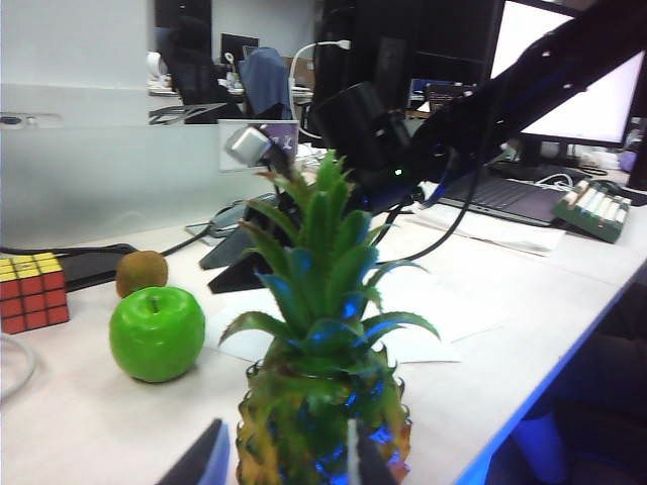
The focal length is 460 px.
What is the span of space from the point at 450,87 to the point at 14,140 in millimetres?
876

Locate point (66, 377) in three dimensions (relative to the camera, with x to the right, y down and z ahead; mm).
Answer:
(-226, 114, 391)

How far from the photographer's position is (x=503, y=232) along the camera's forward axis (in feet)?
2.813

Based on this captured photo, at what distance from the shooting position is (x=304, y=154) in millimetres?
1254

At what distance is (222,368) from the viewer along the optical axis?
41.9 centimetres

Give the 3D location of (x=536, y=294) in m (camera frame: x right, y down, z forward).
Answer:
(0.277, 0.069, 0.626)

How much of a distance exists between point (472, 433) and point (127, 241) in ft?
1.792

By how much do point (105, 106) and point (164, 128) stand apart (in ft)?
0.422

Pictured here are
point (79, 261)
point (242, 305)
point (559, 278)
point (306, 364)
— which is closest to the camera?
point (306, 364)

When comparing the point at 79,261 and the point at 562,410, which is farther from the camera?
the point at 562,410

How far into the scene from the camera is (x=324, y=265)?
0.213 metres

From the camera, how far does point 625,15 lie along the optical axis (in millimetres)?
323

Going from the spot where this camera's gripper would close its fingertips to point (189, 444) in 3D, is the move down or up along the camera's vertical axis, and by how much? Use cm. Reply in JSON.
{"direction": "down", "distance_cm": 10.7}

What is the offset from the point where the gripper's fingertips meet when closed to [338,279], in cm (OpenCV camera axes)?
(1.2, -2.1, 11.7)

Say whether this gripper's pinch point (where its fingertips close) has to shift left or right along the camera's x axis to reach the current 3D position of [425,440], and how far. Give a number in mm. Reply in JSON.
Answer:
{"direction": "right", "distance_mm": 81}

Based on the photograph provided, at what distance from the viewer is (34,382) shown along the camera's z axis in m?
0.381

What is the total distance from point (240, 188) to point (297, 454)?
67.0 centimetres

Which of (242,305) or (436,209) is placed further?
(436,209)

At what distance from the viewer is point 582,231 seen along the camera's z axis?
36.04 inches

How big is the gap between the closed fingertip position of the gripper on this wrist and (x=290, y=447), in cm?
13.9

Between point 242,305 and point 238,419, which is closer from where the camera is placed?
point 238,419

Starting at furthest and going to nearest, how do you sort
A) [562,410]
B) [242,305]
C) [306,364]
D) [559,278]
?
[562,410], [559,278], [242,305], [306,364]

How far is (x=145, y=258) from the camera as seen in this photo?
0.512 m

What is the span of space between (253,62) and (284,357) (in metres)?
3.429

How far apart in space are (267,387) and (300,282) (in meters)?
0.059

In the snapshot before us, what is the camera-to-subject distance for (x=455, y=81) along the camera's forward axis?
1.406 meters

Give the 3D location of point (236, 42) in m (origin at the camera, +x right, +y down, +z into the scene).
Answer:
(-1.017, -2.125, 4.876)
